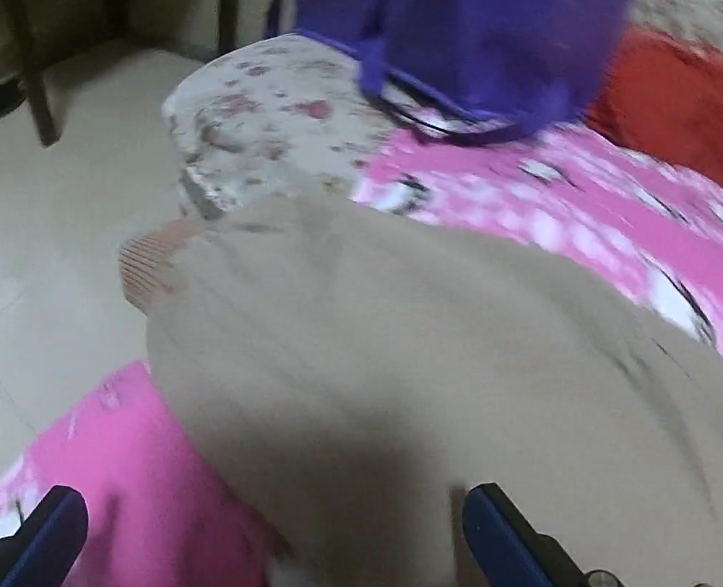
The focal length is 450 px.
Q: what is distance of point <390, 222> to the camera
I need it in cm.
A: 17.8 cm
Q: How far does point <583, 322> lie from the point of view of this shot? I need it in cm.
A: 15.8 cm
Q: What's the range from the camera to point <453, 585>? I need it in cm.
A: 10.1 cm
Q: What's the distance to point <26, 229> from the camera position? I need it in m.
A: 0.820 m
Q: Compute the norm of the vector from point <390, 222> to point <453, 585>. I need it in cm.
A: 13.2 cm
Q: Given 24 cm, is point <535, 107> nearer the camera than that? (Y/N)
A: N
